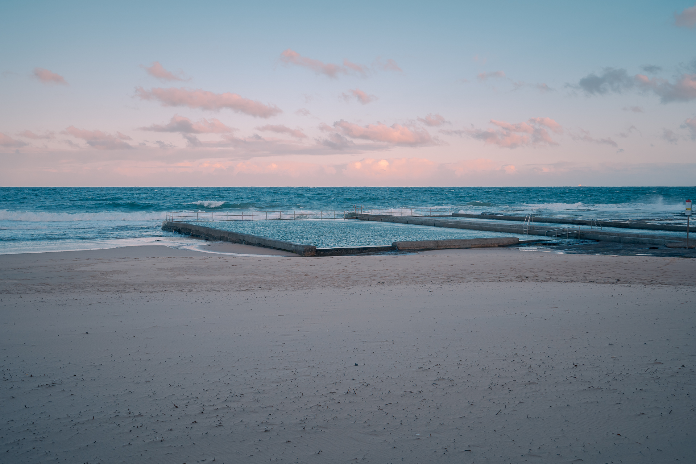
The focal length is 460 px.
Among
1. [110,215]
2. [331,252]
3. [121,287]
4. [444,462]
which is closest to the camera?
[444,462]

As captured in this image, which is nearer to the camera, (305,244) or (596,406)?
(596,406)

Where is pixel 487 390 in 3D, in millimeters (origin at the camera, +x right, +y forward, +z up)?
(1152, 3812, -1310)

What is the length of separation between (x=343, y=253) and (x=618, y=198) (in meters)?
77.3

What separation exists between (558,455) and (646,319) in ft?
12.5

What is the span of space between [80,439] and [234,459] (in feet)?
3.60

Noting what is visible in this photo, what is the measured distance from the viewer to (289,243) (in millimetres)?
15969

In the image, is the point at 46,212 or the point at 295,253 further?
the point at 46,212

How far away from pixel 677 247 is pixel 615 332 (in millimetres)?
12600

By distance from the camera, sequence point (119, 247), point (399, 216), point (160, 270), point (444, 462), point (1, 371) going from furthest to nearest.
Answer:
point (399, 216) → point (119, 247) → point (160, 270) → point (1, 371) → point (444, 462)

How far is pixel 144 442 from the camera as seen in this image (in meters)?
3.06

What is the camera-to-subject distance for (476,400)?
3648 mm

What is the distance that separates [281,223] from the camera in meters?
28.9

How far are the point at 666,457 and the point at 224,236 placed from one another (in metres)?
19.2

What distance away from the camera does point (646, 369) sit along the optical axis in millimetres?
4199

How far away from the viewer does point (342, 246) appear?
54.2 feet

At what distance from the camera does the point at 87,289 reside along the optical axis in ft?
27.9

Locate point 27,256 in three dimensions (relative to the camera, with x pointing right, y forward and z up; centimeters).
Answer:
(-1018, 1470, -79)

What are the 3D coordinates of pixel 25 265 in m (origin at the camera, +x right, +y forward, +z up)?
(-8.48, 12.16, -0.89)

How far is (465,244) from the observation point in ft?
54.5

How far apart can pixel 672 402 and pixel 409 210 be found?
48.7m

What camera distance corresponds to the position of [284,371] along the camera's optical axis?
424 centimetres

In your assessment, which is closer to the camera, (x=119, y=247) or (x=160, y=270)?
(x=160, y=270)
